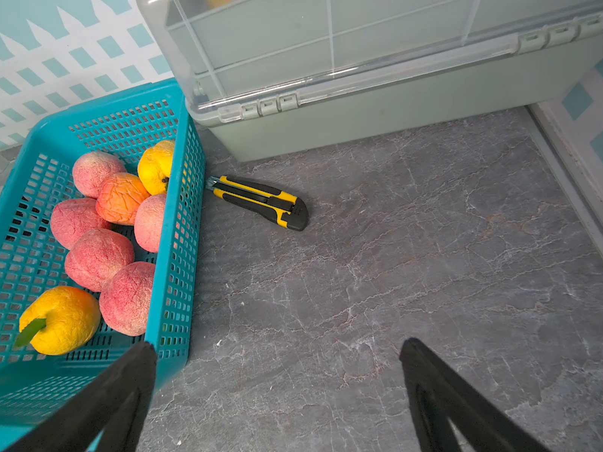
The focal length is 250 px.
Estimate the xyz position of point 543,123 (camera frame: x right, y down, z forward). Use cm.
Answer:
(29.6, -11.9, 34.1)

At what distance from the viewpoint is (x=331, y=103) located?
0.268 metres

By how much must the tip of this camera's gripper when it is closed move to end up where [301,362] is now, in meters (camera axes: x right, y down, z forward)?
(0.008, 0.083, 0.169)

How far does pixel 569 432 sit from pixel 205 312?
337mm

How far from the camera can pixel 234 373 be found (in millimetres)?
271

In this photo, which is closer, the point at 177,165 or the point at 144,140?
the point at 177,165

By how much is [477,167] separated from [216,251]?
326 millimetres

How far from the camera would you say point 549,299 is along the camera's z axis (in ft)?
0.837

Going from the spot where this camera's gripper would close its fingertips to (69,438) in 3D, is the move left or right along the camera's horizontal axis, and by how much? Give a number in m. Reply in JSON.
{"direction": "left", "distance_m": 0.044}

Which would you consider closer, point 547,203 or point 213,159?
point 547,203

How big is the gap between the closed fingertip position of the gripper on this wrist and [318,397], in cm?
19.2

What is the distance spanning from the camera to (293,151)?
34.8cm

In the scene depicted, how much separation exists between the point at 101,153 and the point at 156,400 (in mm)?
323

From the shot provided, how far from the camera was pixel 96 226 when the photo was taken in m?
0.321

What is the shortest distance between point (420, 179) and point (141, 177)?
0.352m

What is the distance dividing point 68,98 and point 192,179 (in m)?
0.424

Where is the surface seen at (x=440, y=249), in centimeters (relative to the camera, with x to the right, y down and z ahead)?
(14.4, 2.3, 28.4)

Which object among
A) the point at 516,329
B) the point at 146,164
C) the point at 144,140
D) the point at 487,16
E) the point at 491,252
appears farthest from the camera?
the point at 144,140

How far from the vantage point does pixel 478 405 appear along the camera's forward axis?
0.067m

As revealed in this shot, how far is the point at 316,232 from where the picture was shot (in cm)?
31.2

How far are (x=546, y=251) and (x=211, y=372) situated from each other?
35.7 cm

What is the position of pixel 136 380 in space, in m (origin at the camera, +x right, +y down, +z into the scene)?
(-0.054, 0.047, 0.079)

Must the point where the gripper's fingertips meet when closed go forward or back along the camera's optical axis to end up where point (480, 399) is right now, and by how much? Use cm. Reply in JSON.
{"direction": "back", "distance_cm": 2.8}

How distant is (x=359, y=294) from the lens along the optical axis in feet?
0.919

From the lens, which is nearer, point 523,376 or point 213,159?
point 523,376

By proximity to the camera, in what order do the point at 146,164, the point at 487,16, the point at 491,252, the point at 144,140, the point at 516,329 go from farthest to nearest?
1. the point at 144,140
2. the point at 146,164
3. the point at 491,252
4. the point at 516,329
5. the point at 487,16

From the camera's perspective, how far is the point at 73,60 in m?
0.411
